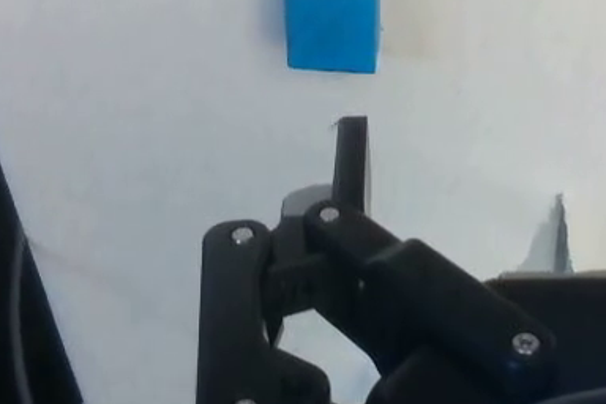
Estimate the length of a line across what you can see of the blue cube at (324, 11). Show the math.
Actual size ~ 5.0 cm
Endpoints: (284, 11), (379, 11)
Size in pixels = 379 - 284 = 95 px
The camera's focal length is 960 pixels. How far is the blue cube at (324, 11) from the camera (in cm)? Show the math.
Distance from the camera = focal length * actual size / size in pixels = 960 * 5.0 / 95 = 50.5 cm
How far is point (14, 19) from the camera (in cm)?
58.1
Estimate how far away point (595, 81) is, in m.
0.59
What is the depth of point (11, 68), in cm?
60.3
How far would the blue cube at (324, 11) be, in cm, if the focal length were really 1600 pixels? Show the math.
Distance from the camera = focal length * actual size / size in pixels = 1600 * 5.0 / 95 = 84.2 cm
